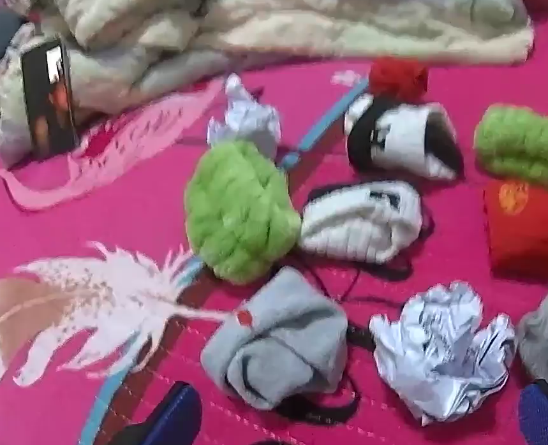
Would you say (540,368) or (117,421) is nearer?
(540,368)

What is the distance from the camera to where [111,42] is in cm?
46.0

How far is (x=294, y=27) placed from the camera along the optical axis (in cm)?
45.8

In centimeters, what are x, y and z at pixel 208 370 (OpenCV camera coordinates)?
(-3.2, 6.7, 17.1)

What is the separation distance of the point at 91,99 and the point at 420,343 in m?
0.491

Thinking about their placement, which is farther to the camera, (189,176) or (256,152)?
(189,176)

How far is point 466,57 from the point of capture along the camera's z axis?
378 millimetres

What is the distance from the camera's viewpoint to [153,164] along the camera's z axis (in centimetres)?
37.1

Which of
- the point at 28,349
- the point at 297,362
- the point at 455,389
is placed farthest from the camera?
the point at 28,349

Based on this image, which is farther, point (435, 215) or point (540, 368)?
point (435, 215)

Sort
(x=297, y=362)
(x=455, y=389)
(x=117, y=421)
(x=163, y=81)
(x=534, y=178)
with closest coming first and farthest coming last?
(x=455, y=389)
(x=297, y=362)
(x=117, y=421)
(x=534, y=178)
(x=163, y=81)

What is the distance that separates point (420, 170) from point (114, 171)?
0.301 meters

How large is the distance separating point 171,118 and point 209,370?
0.335 meters

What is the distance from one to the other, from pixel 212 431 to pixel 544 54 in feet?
1.732

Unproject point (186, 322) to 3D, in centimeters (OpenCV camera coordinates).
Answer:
(-5.5, 5.9, 23.3)

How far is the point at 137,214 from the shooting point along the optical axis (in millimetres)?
323

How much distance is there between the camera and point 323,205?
0.732 ft

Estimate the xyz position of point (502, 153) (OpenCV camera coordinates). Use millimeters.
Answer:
(156, -53, 239)

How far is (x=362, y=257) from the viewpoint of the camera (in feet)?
0.719

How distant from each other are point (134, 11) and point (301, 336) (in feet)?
1.547

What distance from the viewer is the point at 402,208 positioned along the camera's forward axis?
207mm

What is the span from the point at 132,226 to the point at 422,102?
0.901ft

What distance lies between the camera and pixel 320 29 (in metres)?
0.458
